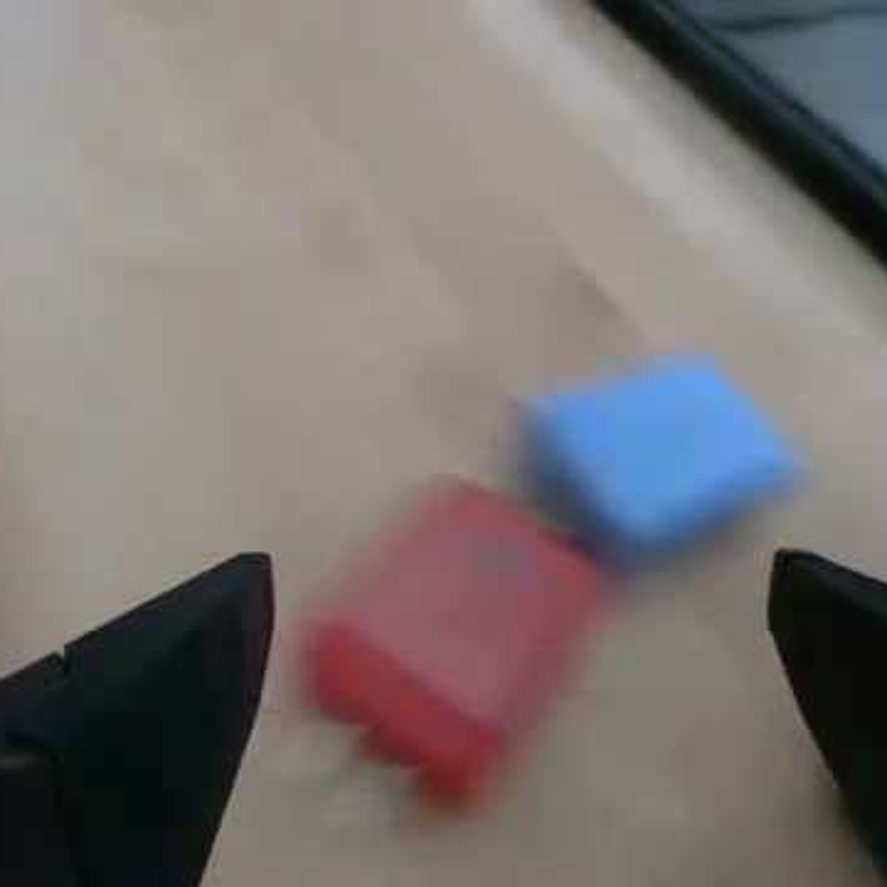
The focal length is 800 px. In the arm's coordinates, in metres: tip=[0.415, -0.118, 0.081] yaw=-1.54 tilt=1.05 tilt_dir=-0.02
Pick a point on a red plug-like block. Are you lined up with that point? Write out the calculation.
Red plug-like block: at (452, 629)
Going straight down, the gripper lands at: (472, 721)
Offset right in the image ~ -0.004 m
Offset up in the image ~ 0.018 m
Image right, in the arm's axes = (cos(yaw), sin(yaw)) = (cos(-1.54), sin(-1.54)) = (0.031, -1.000)
Image up, in the arm's axes = (-sin(yaw), cos(yaw)) = (1.000, 0.031)
Move = offset right * image right + offset up * image up = -0.004 * (0.031, -1.000) + 0.018 * (1.000, 0.031) = (0.018, 0.005) m
New position = tip + move = (0.415, -0.118) + (0.018, 0.005) = (0.433, -0.113) m
Length of the move = sqrt(0.018**2 + 0.005**2) = 0.019 m
Lined up (within 0.02 m)? 0.019 < 0.02, so yes
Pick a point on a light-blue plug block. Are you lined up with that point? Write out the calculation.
Light-blue plug block: at (654, 452)
Going straight down, the gripper lands at: (472, 721)
Offset right in the image ~ 0.045 m
Offset up in the image ~ 0.067 m
Image right, in the arm's axes = (cos(yaw), sin(yaw)) = (cos(-1.54), sin(-1.54)) = (0.031, -1.000)
Image up, in the arm's axes = (-sin(yaw), cos(yaw)) = (1.000, 0.031)
Move = offset right * image right + offset up * image up = 0.045 * (0.031, -1.000) + 0.067 * (1.000, 0.031) = (0.068, -0.043) m
New position = tip + move = (0.415, -0.118) + (0.068, -0.043) = (0.483, -0.161) m
Length of the move = sqrt(0.068**2 + (-0.043)**2) = 0.080 m
Lined up (within 0.02 m)? 0.080 >= 0.02, so no
